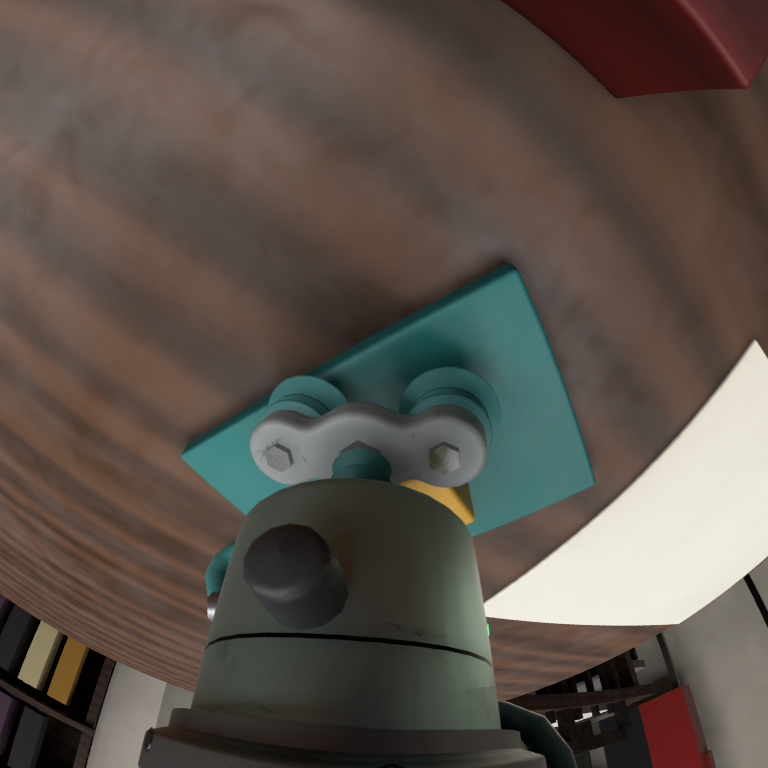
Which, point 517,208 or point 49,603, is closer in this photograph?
point 517,208

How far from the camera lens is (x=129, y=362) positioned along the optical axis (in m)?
0.144

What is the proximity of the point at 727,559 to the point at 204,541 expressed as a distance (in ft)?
1.485

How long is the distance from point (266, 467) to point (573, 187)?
0.437 feet

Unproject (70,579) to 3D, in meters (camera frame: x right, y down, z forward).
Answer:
(-0.326, 0.204, 0.282)

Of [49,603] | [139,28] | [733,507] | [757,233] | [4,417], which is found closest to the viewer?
[139,28]

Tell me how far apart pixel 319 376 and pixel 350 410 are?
0.116 feet

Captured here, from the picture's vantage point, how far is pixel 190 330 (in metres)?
0.137

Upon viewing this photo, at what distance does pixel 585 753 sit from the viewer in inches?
60.84

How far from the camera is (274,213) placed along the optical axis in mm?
114

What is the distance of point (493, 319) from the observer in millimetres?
123

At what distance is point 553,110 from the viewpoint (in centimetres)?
9.4

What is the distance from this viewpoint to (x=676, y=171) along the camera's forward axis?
0.099 m

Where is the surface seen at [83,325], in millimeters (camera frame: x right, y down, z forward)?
(-129, -25, 134)

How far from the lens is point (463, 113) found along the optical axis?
9.7 cm

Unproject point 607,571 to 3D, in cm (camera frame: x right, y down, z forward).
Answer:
(16.2, 13.6, 23.1)

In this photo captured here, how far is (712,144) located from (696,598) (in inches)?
17.81

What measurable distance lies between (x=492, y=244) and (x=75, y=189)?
15.5cm

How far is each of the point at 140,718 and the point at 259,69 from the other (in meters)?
2.318

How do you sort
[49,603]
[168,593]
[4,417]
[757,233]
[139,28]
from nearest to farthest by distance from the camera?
1. [139,28]
2. [757,233]
3. [4,417]
4. [168,593]
5. [49,603]

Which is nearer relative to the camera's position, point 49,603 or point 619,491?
point 619,491

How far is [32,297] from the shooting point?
12.5 centimetres

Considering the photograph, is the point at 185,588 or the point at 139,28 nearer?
the point at 139,28
